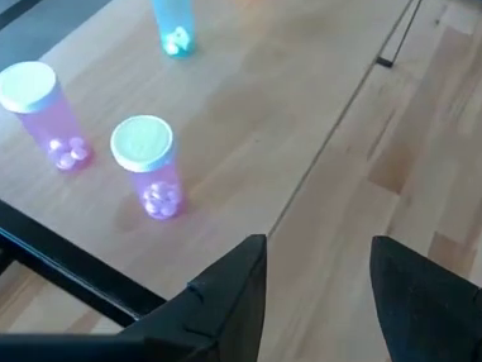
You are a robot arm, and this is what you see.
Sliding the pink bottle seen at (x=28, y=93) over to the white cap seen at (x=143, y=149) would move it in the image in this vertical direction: down.
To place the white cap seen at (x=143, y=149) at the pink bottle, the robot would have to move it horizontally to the left in the image.
